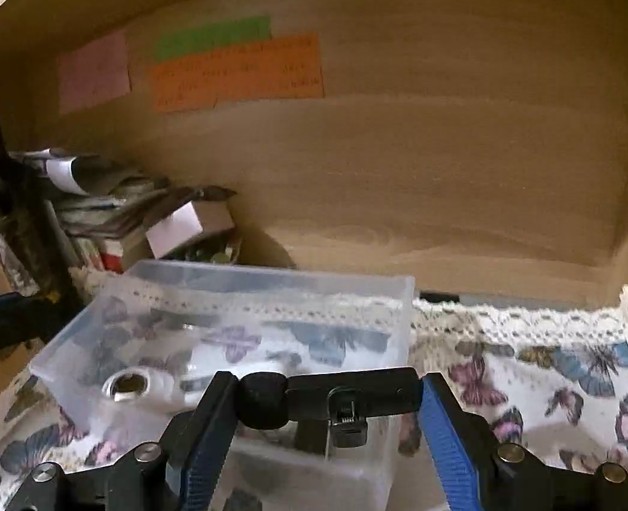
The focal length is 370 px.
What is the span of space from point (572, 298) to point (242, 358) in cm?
36.2

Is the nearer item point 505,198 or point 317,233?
point 505,198

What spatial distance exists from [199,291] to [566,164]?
382 millimetres

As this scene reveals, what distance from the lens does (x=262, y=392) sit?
0.360 feet

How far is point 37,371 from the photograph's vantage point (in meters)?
0.198

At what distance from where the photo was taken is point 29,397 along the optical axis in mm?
266

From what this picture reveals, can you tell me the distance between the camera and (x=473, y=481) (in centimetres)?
6.0

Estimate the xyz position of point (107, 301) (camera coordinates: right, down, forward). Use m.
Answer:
(-0.184, 0.037, 0.291)

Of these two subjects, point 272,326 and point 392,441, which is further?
point 272,326

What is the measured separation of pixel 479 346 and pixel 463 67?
0.251 m

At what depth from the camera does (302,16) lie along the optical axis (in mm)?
300

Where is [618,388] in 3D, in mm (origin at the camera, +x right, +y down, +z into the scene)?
(256, 104, 216)

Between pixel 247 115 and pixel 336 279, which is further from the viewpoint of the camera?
pixel 247 115

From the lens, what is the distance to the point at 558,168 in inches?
11.62

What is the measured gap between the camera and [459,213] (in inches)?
13.83

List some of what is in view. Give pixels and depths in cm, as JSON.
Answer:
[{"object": "clip mic", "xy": [337, 397], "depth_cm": 10.8}]

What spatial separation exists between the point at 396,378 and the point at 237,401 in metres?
0.051

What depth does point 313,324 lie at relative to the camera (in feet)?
1.118
